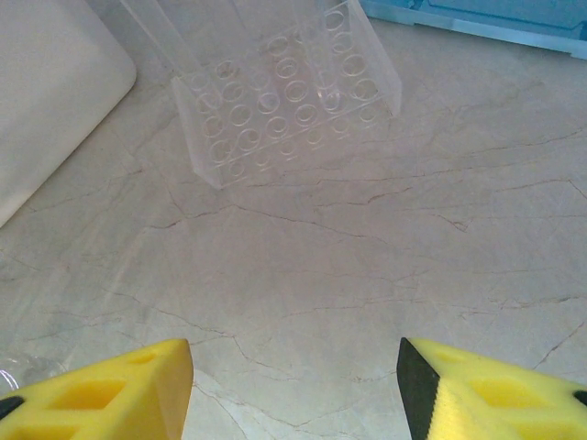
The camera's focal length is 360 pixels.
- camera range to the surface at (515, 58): 22.9 cm
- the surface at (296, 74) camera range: 25.8 cm
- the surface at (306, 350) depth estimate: 21.1 cm
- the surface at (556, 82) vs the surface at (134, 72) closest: the surface at (556, 82)
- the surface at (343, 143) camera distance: 24.0 cm
